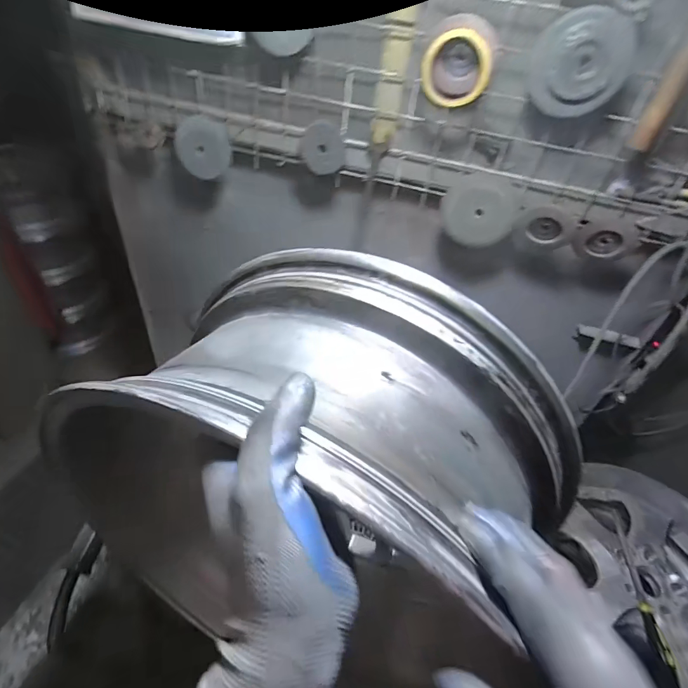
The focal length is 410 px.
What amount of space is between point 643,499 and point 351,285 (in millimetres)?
897

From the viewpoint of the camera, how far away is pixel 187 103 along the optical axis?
71.6 cm

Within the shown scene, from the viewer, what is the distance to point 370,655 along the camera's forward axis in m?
0.482

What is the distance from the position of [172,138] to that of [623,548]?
1166mm

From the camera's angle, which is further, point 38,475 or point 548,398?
point 38,475

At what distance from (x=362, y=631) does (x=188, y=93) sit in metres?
0.856

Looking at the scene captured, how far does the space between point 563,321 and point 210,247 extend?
0.739m

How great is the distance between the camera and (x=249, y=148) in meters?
0.736

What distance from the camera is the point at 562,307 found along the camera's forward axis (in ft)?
2.674

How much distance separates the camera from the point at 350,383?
1.033 ft

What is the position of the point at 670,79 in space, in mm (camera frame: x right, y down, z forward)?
(416, -338, 520)

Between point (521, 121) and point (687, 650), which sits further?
point (687, 650)

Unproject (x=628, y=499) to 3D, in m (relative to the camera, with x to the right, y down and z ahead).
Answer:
(0.625, 0.342, 0.897)

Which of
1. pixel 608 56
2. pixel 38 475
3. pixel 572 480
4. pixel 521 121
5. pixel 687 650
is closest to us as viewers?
pixel 572 480

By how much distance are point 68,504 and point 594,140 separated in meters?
1.566

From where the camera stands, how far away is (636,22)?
499 millimetres

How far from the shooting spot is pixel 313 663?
18.0cm

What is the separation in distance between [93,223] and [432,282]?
1702 millimetres

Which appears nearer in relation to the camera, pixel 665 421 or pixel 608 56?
pixel 608 56

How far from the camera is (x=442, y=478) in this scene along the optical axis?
28.6cm

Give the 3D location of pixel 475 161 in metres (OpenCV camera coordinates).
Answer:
(0.211, -0.294, 0.657)

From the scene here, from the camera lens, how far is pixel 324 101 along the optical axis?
65.3 cm

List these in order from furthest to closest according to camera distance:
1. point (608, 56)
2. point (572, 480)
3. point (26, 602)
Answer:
point (26, 602) → point (608, 56) → point (572, 480)
